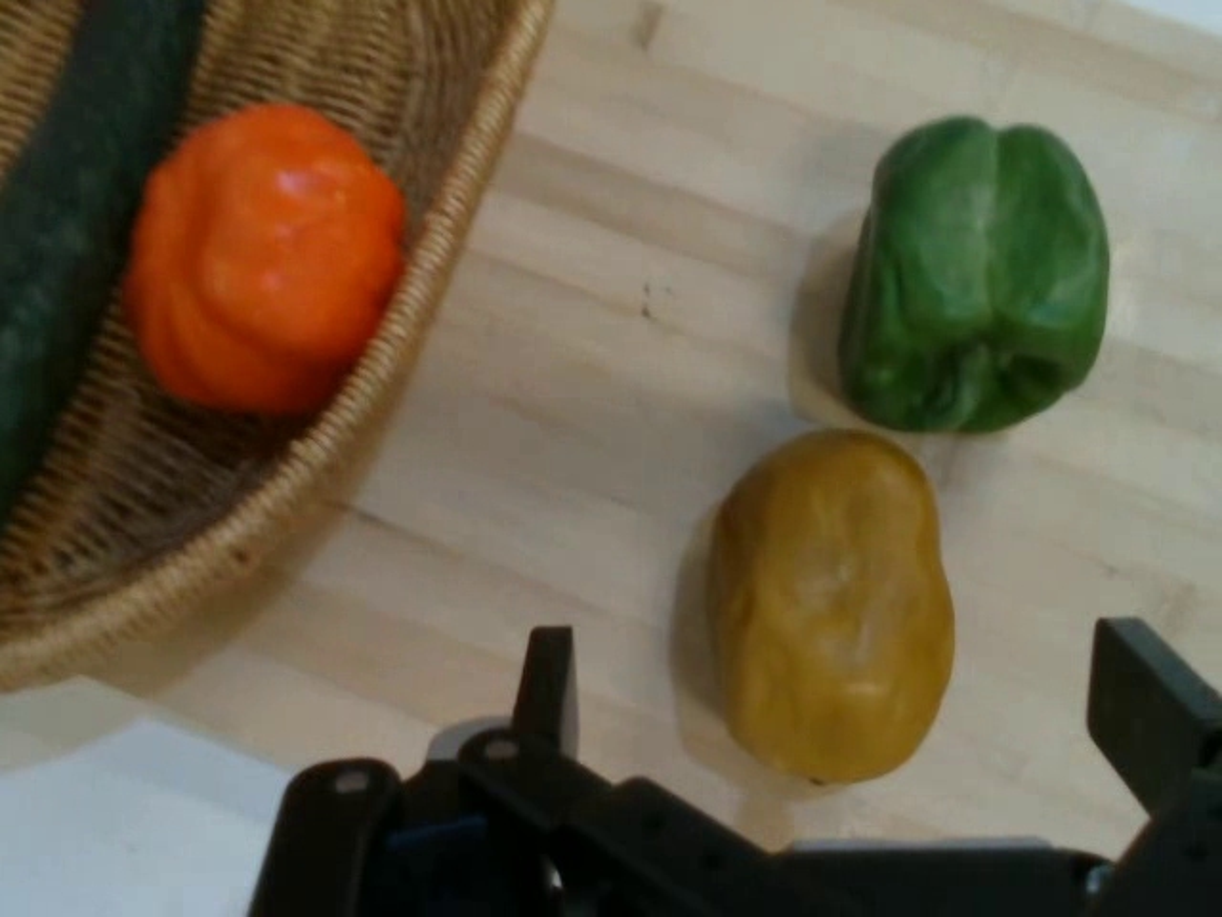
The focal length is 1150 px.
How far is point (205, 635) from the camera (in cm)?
32.0
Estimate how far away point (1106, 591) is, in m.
0.337
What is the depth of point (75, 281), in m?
0.291
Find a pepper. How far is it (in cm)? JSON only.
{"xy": [978, 291], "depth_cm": 30.3}
